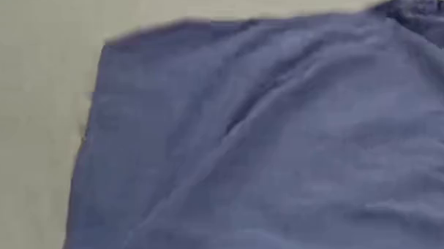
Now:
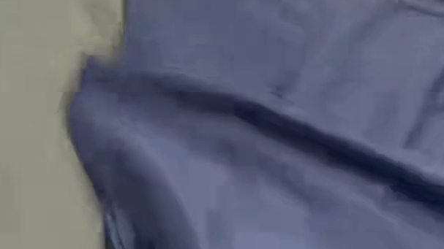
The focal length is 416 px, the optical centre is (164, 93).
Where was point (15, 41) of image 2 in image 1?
[1, 197]
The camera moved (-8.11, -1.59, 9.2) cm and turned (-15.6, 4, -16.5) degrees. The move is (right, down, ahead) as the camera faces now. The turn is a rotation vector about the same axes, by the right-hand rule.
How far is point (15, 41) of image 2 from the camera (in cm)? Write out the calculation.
In image 1: (1, 197)
Lens distortion: too large to triangulate
Depth ≈ 23.3 cm
